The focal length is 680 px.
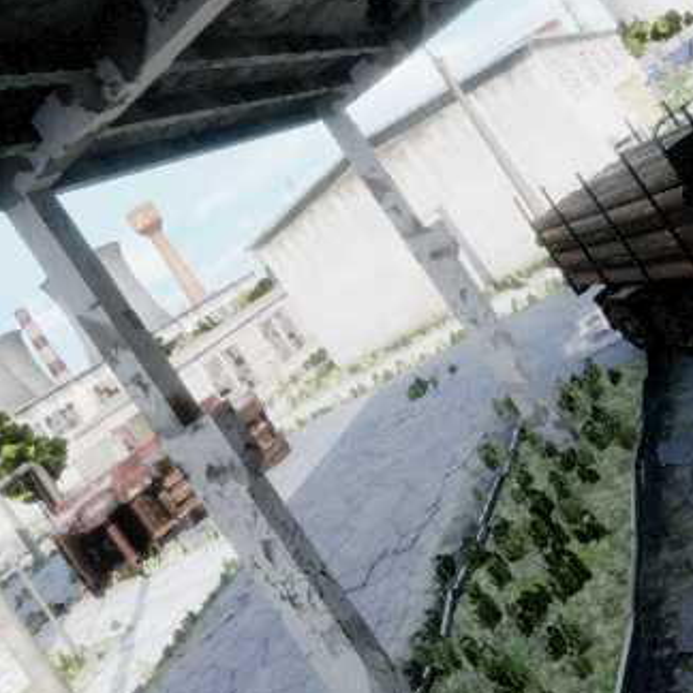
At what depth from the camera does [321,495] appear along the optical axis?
20.4 metres

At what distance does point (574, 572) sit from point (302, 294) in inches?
1024

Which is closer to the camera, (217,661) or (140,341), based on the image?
(140,341)

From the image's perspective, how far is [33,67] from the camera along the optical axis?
5048mm

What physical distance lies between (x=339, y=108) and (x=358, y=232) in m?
19.6

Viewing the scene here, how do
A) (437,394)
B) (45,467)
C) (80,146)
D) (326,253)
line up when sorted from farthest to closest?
(45,467), (326,253), (437,394), (80,146)

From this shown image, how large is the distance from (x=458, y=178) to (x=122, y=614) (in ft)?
65.3

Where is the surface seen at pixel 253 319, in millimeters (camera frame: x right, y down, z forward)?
(-6245, -2185, 47082)

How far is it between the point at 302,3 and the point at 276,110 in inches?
137

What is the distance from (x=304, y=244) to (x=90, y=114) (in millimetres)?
27571

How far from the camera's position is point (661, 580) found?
8.69m

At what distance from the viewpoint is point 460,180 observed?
28.5m

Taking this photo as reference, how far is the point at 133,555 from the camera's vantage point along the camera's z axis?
86.1ft

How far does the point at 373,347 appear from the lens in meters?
34.0

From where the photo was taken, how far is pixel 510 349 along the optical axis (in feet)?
41.9

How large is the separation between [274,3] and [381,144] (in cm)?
2273

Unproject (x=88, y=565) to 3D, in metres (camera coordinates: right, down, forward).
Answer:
(-8.92, 7.29, 26.01)

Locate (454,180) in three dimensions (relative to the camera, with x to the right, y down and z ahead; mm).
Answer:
(4693, -7293, 28658)

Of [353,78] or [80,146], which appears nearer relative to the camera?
[80,146]

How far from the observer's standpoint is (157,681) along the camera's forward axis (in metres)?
16.4

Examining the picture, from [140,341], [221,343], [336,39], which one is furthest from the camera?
[221,343]

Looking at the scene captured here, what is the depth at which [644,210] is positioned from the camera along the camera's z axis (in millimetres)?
10569

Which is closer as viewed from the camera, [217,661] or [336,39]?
[336,39]
